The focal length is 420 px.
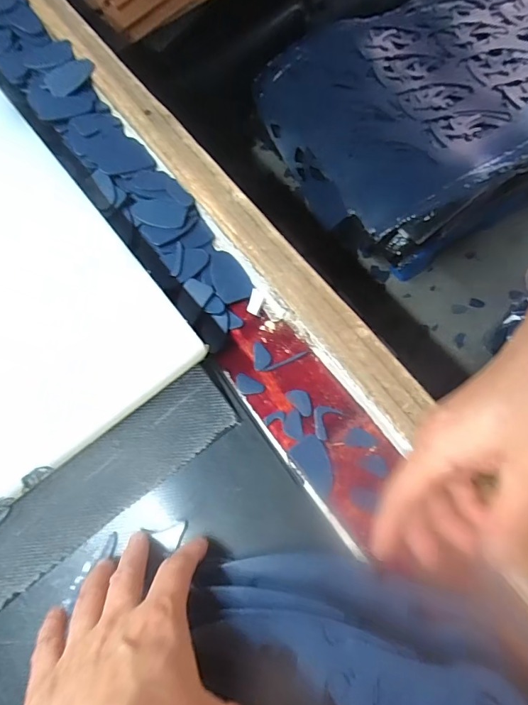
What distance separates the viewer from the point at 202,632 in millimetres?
207

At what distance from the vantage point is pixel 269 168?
1.62 metres

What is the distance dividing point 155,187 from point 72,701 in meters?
0.33

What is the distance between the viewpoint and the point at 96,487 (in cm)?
27.7

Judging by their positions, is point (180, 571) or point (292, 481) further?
point (292, 481)

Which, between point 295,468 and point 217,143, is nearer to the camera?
point 295,468

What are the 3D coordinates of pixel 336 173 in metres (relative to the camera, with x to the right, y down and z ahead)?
(0.197, -0.489, 1.155)

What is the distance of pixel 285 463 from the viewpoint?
28.8 cm

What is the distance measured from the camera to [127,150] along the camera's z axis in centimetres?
37.3

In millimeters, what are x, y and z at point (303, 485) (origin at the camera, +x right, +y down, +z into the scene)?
(26, 89, 283)

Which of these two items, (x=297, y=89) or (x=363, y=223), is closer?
(x=363, y=223)

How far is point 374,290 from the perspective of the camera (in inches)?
54.46

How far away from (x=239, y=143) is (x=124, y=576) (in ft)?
5.29

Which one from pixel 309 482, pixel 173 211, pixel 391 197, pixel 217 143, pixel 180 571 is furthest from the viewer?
pixel 217 143

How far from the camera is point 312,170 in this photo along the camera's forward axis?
3.975 ft

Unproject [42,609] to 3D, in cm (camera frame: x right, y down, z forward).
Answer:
(-13.9, 16.1, 26.3)

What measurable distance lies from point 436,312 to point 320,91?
75.0 cm

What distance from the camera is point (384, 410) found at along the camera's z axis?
278 mm

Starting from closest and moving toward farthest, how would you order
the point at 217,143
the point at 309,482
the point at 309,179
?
the point at 309,482, the point at 309,179, the point at 217,143

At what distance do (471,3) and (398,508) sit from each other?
180.0cm

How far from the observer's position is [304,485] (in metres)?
0.28

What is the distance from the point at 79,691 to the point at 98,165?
0.36 meters

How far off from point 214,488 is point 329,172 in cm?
109.1
